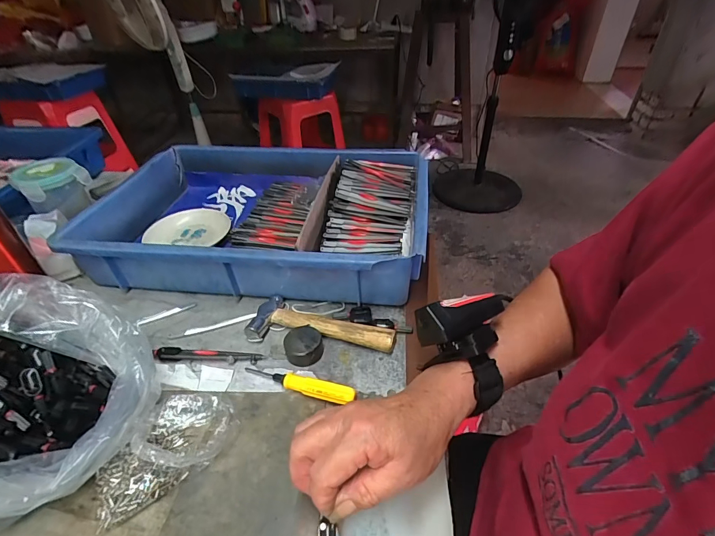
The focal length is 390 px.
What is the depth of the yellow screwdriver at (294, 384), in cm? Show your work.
Edges: (245, 370), (355, 398)
Actual size across the view ≈ 10.7 cm
Size in pixels = √((355 - 245)² + (398 - 370)²) = 114 px
Distance from the camera = focal length · actual size / size in pixels = 390 · 10.7 / 114 = 36.6 cm
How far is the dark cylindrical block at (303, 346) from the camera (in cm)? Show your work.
Edges: (304, 325), (304, 367)
Actual size across the view ≈ 4.3 cm
Size in pixels = 367 - 325 = 42 px
Distance from the camera = focal length · actual size / size in pixels = 390 · 4.3 / 42 = 39.9 cm
